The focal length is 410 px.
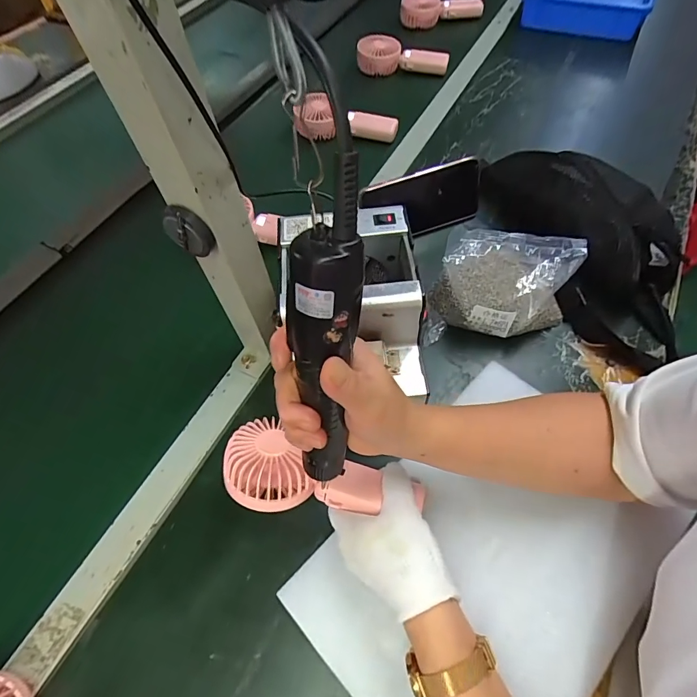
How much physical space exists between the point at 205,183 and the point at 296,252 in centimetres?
13.4

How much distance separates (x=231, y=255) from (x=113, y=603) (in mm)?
330

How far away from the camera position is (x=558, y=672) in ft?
1.075

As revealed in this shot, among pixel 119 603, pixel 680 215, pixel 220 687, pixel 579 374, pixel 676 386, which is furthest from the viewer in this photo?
pixel 680 215

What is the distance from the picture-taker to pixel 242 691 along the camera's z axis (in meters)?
0.334

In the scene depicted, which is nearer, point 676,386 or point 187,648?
point 676,386

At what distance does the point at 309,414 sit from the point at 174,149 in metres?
0.190

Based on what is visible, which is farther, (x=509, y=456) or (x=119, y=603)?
(x=119, y=603)

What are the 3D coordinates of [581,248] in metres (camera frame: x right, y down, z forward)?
(0.252, -0.108, 0.446)

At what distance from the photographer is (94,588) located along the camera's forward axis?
376 mm

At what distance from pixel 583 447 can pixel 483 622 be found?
172 mm

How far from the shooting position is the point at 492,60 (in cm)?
80.2

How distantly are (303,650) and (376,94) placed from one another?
1.049 metres

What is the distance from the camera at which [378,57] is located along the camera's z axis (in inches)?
31.30

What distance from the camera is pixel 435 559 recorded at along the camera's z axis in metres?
0.302

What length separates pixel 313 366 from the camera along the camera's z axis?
0.858ft

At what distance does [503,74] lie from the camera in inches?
30.67

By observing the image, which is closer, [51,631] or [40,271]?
[51,631]

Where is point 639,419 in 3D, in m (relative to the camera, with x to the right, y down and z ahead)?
(0.218, 0.053, 0.309)

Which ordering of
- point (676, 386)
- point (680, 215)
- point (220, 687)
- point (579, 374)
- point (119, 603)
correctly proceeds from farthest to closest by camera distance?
point (680, 215) > point (579, 374) > point (119, 603) > point (220, 687) > point (676, 386)

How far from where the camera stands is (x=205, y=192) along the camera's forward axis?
295 mm

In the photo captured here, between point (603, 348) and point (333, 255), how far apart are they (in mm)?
412

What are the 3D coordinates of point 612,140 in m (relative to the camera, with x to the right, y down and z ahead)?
(0.504, -0.396, 0.789)
